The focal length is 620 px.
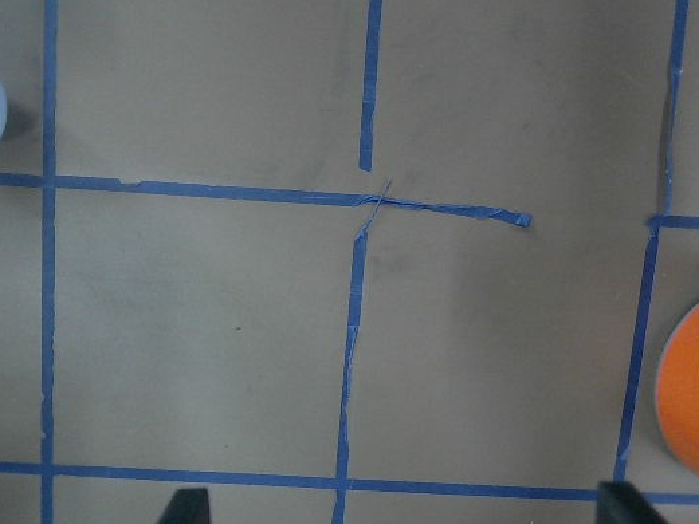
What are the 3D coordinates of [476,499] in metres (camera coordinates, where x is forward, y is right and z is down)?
(0.527, 0.109, 0.203)

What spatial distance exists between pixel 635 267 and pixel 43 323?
1.576 feet

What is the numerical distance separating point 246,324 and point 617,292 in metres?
0.304

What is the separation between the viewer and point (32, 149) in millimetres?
482

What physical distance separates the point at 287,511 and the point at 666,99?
45.5 centimetres

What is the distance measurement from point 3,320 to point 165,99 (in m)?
0.220

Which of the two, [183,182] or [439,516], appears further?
[439,516]

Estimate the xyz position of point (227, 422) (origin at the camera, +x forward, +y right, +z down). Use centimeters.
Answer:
(51.4, -10.1, 13.3)

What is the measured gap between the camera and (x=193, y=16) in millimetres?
473

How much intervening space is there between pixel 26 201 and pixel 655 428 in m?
0.546

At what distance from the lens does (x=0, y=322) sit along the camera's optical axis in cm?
49.9

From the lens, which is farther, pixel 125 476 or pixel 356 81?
pixel 125 476

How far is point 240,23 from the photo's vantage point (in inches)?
18.69

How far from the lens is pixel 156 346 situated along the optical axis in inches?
19.85

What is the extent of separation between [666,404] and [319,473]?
11.25 inches

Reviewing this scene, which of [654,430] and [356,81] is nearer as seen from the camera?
[356,81]

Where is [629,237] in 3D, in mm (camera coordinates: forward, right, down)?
(503, 227, -19)

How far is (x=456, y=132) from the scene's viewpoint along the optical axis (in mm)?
489

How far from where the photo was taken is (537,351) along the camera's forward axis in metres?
0.513

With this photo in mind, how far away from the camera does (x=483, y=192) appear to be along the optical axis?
49.5 cm

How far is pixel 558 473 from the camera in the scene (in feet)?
1.728
